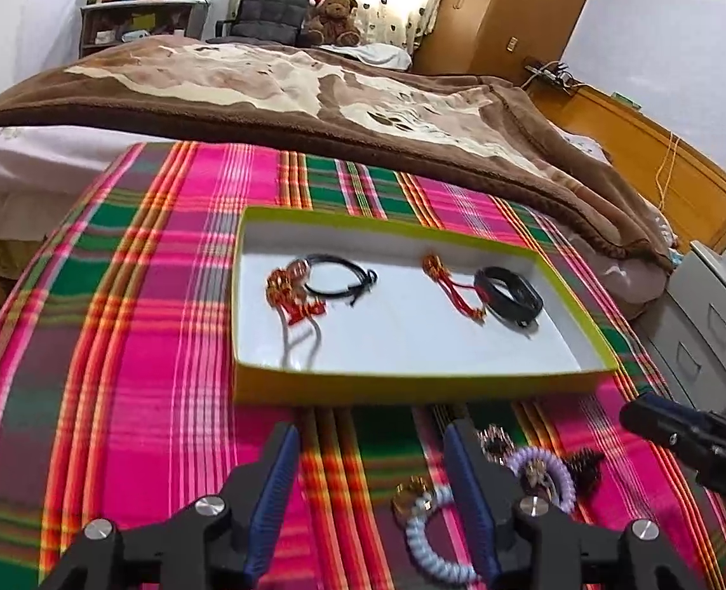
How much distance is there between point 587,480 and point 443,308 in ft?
0.540

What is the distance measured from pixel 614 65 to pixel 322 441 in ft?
7.162

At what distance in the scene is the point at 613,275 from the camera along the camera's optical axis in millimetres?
767

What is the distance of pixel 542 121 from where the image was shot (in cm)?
131.8

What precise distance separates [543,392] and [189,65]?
116.4 centimetres

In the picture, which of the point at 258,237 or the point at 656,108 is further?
the point at 656,108

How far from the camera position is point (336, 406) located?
0.673 ft

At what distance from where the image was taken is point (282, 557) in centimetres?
13.6

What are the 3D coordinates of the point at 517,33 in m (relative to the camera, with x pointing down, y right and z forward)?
(-1.460, 0.826, 1.671)

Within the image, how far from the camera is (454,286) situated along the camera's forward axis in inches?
12.65

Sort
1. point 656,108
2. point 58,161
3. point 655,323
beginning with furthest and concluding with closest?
point 656,108 → point 655,323 → point 58,161

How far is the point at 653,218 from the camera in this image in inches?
34.78

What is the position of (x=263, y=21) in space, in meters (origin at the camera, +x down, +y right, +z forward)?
(-1.708, -0.615, 1.935)

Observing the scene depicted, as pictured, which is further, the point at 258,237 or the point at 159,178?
the point at 159,178

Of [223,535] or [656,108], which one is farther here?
[656,108]

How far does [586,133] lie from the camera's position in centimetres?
151.2

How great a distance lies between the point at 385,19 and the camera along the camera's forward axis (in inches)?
85.30

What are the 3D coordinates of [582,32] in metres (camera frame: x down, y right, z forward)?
(-1.547, 1.233, 1.603)

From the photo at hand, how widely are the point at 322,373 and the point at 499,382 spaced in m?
0.108

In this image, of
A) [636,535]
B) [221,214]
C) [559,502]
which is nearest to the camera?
[636,535]

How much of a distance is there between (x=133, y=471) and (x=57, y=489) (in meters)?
0.042

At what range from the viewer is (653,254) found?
764 millimetres

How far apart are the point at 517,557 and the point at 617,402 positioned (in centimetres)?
29.0
